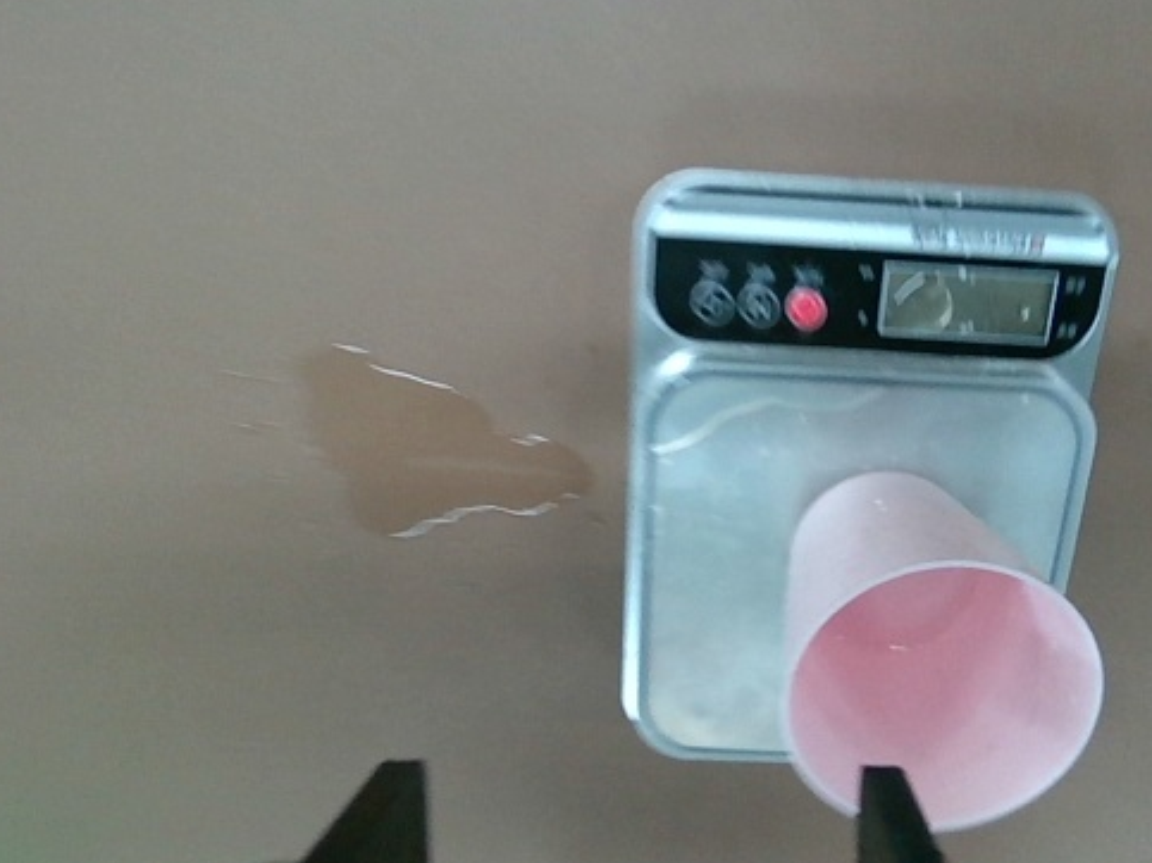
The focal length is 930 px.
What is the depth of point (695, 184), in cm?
27.6
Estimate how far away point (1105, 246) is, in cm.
28.0
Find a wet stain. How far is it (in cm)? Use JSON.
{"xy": [420, 454], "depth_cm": 32.4}
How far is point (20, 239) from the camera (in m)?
0.29
